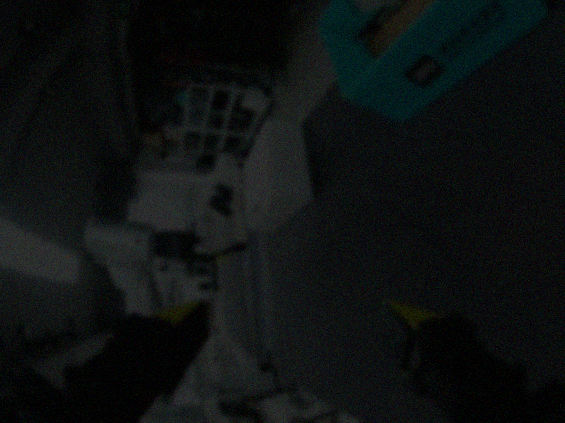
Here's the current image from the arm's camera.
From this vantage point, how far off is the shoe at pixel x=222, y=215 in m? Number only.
0.585
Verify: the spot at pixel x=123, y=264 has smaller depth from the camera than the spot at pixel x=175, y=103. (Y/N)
Y
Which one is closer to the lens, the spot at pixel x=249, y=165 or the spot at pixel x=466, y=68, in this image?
spot at pixel x=466, y=68
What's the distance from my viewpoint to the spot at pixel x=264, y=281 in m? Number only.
1.188
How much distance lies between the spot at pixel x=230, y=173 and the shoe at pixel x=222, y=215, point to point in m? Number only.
0.118
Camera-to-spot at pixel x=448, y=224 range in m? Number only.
0.326
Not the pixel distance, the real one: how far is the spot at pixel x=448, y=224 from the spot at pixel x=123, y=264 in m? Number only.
0.704
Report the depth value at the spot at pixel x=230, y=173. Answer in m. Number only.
0.624
